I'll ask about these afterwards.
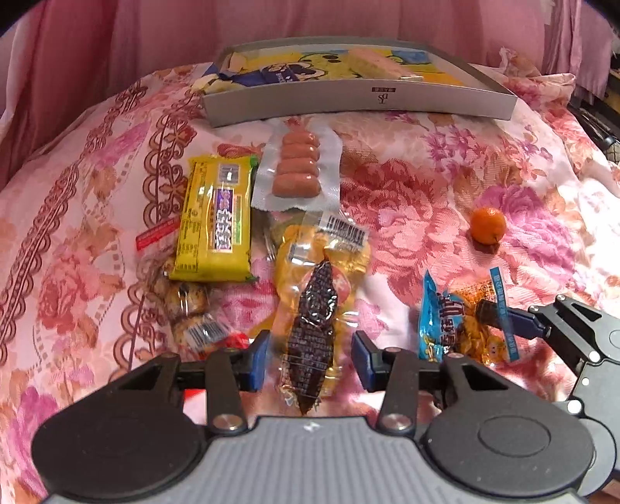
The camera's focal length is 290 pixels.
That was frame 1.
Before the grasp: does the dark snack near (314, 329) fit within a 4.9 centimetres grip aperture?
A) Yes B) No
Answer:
A)
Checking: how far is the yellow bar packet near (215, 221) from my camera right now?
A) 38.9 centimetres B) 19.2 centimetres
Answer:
B)
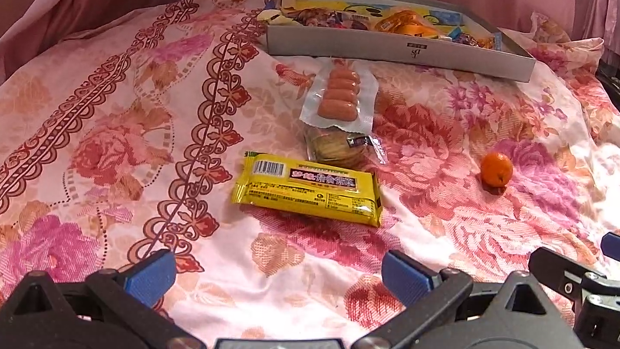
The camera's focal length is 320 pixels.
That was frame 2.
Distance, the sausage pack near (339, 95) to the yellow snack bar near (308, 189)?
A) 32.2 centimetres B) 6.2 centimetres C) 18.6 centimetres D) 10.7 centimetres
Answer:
D)
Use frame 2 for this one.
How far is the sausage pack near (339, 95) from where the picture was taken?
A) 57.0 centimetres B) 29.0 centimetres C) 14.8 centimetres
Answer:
B)
